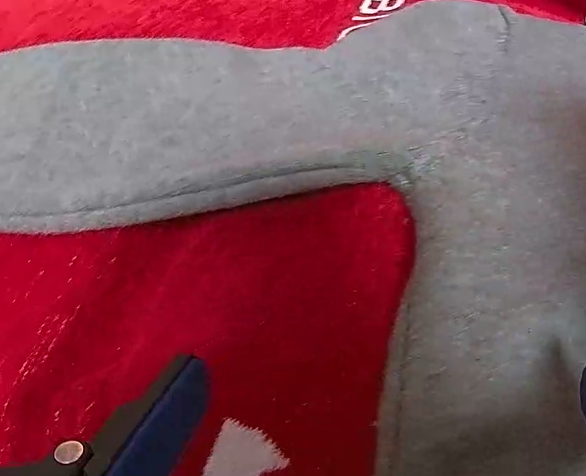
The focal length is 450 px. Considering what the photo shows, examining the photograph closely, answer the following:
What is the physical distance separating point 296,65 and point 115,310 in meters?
0.15

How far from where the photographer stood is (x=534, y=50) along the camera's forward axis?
21.7 cm

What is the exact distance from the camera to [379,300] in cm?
14.1

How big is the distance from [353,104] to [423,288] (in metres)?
0.10

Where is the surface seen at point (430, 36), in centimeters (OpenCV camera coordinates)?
(7.2, -11.2, 22.0)

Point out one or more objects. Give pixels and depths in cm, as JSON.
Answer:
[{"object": "gray sweatshirt", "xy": [503, 314], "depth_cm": 12.1}, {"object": "red blanket", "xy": [114, 314], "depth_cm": 16.3}]

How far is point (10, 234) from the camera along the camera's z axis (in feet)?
0.54

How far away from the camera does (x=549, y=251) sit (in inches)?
5.23

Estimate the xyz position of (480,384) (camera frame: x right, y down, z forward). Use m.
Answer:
(0.051, 0.042, 0.111)

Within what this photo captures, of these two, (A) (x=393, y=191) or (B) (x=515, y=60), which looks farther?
(B) (x=515, y=60)

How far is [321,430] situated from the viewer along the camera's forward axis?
0.12 meters

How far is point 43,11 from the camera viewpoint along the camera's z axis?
265 millimetres

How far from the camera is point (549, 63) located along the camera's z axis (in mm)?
211

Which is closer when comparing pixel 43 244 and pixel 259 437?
pixel 259 437

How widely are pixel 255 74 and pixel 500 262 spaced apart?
6.25 inches

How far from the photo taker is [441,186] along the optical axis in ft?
0.49

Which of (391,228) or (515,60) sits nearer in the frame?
(391,228)

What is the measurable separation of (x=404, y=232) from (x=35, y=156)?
168 millimetres
